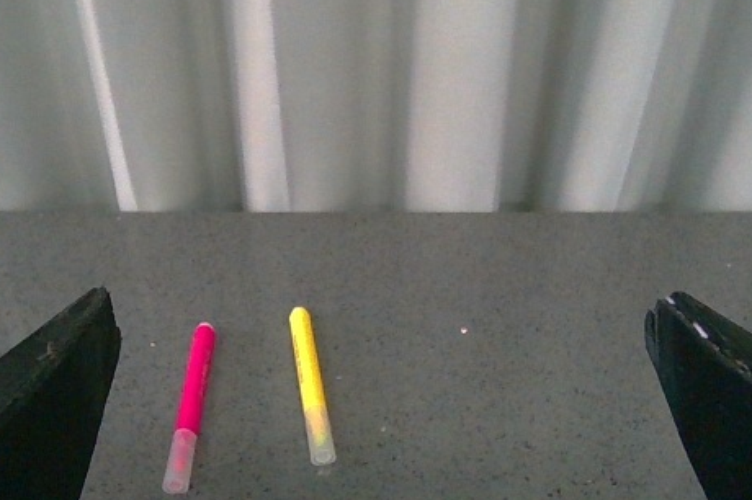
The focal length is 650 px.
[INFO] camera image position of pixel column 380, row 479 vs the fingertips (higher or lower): lower
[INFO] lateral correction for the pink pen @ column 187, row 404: left
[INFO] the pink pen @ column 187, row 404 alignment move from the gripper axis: 9.7 centimetres to the left / 28.5 centimetres down
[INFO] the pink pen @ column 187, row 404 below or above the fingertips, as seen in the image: below
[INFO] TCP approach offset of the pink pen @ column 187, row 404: 21.8 centimetres
